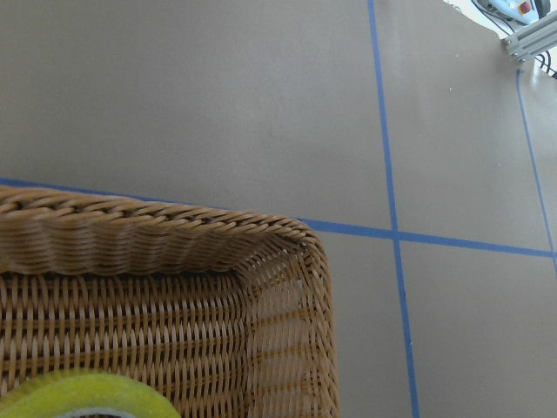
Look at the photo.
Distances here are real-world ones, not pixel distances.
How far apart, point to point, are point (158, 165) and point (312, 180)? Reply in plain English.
Estimated: 152 millimetres.

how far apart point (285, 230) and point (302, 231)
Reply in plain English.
About 16 millimetres, straight-line.

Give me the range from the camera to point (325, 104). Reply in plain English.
430 millimetres, roughly.

